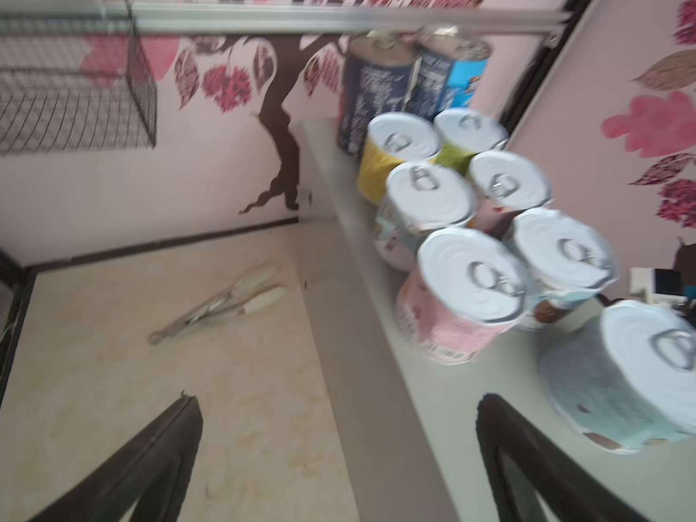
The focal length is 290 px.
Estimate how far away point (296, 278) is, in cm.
66.0
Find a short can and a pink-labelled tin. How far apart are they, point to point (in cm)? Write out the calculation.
Short can: pixel (428, 201), depth ≈ 23.8 cm
Pink-labelled tin: pixel (466, 293), depth ≈ 18.8 cm
Offset in the image plane ≈ 6.2 cm
Depth offset = 23.8 − 18.8 = 5.0 cm
Total distance = √(offset in the image plane² + depth offset²) = √(6.2² + 5.0²) = 8.0 cm
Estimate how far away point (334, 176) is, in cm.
33.8
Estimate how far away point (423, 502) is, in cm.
21.3
